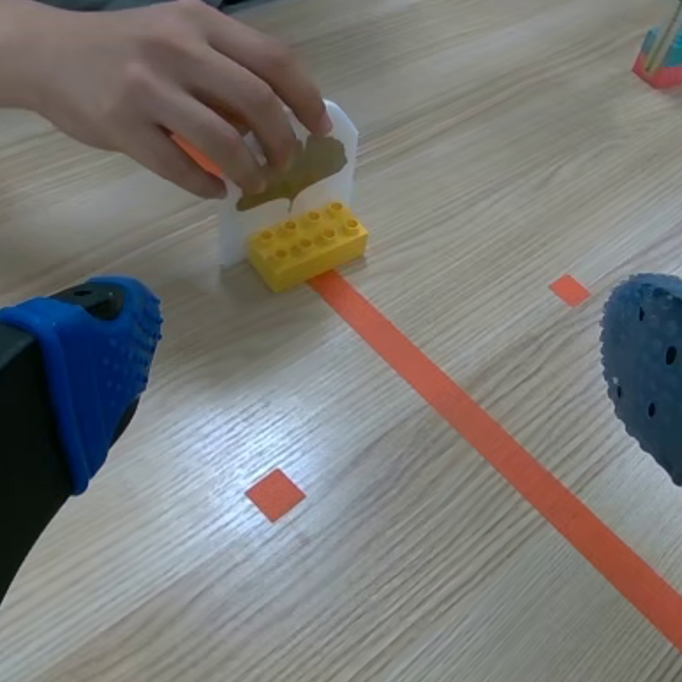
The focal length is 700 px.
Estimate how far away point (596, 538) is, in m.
0.311
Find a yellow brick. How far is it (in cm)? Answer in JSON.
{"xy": [311, 245], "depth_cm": 39.2}
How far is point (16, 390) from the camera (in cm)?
8.7
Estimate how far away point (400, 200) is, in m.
0.462
